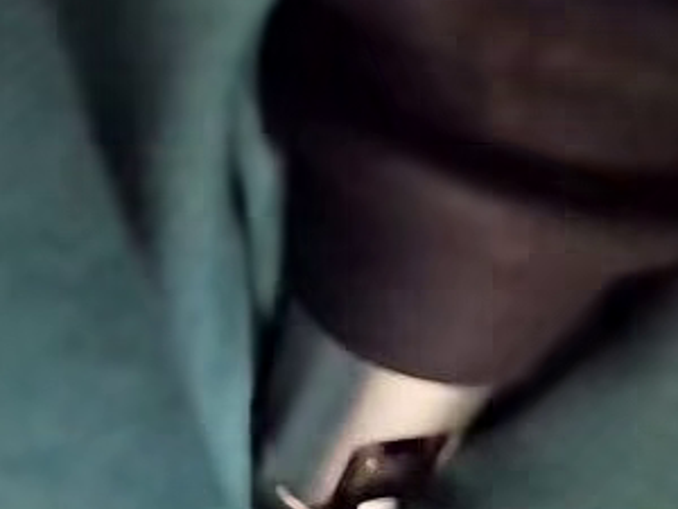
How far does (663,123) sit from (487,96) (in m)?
0.01

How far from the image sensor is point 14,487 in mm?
45

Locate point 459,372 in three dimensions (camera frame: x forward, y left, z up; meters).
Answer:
(0.061, -0.010, -0.010)

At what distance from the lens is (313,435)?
64mm

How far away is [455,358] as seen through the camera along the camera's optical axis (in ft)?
0.20

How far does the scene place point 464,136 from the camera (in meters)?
0.05

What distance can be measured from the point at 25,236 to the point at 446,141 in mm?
30

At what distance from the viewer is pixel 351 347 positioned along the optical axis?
0.06 m

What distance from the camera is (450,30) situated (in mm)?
46

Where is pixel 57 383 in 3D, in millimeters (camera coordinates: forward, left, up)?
(46, 20, -9)

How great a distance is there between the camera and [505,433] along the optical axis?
0.241 ft

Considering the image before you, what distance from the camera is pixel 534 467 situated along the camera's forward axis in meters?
0.07

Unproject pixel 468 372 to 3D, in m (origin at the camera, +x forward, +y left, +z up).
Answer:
(0.061, -0.011, -0.010)

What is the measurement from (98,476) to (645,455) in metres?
0.05

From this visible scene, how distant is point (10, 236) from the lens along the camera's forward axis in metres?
0.04
